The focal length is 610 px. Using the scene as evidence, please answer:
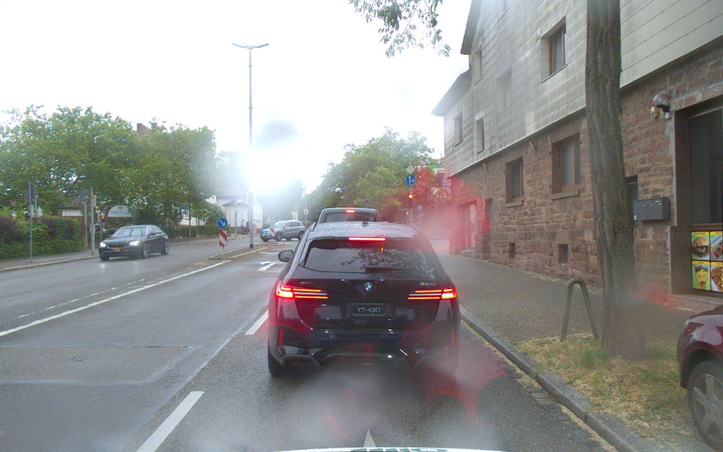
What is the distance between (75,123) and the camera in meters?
55.3

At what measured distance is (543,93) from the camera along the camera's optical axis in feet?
49.4

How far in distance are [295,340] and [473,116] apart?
1804 centimetres

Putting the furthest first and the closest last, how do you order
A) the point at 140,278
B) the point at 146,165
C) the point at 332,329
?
the point at 146,165, the point at 140,278, the point at 332,329

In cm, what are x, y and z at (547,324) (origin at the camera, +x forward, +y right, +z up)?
(844, 250, -136)

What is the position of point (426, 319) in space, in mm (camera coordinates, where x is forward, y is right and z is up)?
(5320, 520, -809)

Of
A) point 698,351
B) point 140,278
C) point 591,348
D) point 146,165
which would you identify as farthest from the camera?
point 146,165

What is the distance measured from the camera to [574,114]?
13.8 meters

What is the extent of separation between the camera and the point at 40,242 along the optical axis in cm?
2924

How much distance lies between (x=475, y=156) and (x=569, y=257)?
7.96 m

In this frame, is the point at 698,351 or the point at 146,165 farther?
the point at 146,165

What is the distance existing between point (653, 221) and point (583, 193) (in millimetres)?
2874

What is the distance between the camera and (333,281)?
5.29 meters

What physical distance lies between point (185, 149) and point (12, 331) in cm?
5142

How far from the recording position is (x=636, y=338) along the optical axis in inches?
273

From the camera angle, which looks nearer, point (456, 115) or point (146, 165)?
point (456, 115)

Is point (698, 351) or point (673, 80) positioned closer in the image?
point (698, 351)

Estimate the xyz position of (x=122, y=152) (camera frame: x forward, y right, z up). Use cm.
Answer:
(5436, -2193, 596)

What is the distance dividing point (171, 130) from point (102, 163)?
6767mm

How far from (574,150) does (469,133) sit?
28.2 ft

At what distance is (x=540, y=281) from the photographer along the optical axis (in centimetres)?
1388

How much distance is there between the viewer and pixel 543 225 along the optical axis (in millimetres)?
15970

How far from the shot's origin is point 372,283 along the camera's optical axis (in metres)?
5.24
